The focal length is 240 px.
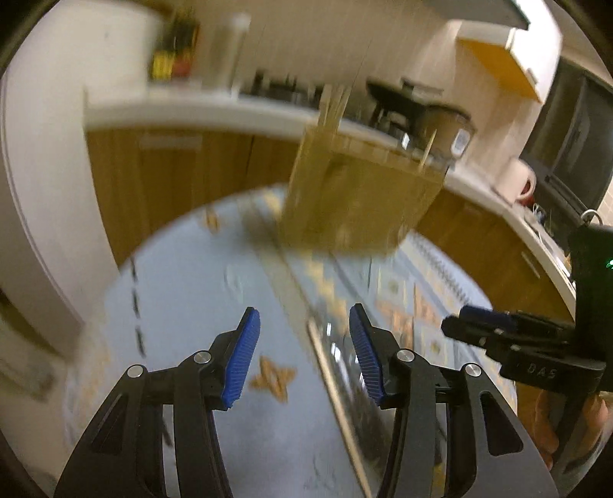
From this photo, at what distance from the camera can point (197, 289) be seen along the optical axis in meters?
0.215

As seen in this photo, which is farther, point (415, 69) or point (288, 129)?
point (415, 69)

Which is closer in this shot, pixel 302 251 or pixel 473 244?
pixel 302 251

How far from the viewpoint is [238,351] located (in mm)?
84

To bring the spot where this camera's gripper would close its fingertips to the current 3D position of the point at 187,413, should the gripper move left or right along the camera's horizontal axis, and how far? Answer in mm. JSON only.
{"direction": "left", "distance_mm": 34}

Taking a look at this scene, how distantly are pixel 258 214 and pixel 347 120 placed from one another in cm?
39.2

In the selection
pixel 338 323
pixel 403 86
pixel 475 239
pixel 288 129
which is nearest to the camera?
pixel 338 323

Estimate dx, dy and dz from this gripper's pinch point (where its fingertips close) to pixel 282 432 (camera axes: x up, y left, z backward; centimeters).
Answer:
(-10.7, 1.9, -1.7)

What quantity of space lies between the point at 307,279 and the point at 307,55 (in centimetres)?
95.8

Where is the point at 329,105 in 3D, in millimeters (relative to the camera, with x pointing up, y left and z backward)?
(120, -19, -162)

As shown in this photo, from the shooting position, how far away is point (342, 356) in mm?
213

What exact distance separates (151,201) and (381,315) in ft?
1.770

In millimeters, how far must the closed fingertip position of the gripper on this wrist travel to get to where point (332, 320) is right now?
117

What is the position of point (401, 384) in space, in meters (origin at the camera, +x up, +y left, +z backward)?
(-0.042, -0.031, -0.064)

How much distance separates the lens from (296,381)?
0.601 feet

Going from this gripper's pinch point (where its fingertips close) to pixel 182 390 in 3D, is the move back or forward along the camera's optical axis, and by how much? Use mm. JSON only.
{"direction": "back", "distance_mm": 73}

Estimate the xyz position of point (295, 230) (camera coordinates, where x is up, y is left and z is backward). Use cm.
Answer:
(2.7, 1.3, -27.1)

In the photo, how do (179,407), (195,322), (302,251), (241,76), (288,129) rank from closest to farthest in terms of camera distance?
(179,407), (195,322), (302,251), (288,129), (241,76)

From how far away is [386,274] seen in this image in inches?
12.33

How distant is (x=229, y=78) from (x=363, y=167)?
418 millimetres

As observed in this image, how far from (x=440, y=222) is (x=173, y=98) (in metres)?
0.868

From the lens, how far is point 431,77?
819mm

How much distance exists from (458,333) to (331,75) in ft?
3.461

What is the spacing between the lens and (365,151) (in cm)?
20.2

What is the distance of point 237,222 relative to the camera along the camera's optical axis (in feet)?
0.975

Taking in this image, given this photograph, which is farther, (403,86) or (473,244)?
(473,244)

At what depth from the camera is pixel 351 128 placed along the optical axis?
0.462 meters
